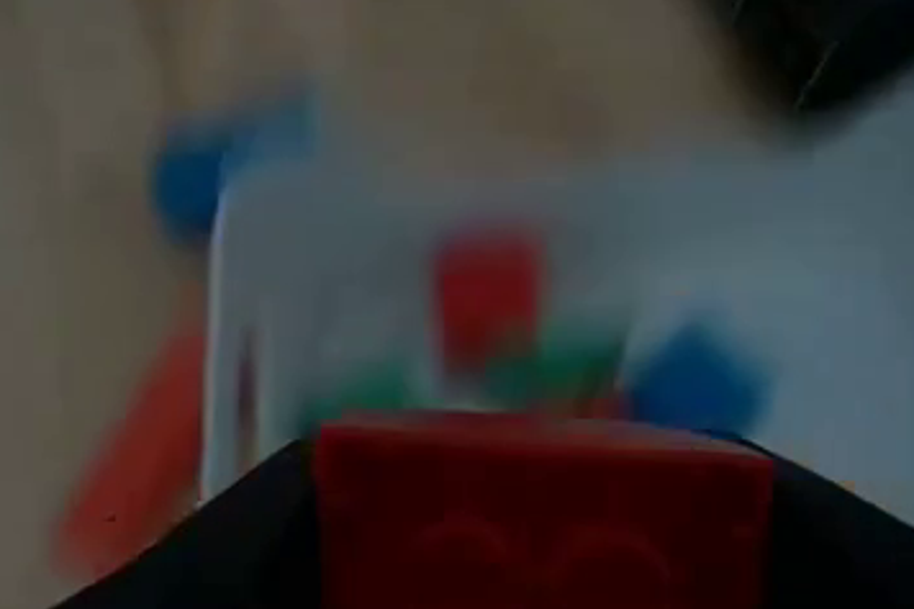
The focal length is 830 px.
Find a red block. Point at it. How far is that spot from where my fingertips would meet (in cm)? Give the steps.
Where the fingertips would meet: at (527, 480), depth ≈ 11.0 cm
Red block: at (543, 543), depth ≈ 8.5 cm
Ahead = object depth - fingertip depth = 8.5 - 11.0 = -2.5 cm
Right of the fingertips ≈ -0.1 cm
Down from the fingertips ≈ 0.2 cm
Straight-line distance = sqrt(ahead^2 + right^2 + down^2) = sqrt((-2.5)^2 + (-0.1)^2 + 0.2^2) = 2.5 cm
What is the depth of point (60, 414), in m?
0.26
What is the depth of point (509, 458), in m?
0.09
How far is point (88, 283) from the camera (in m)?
0.27
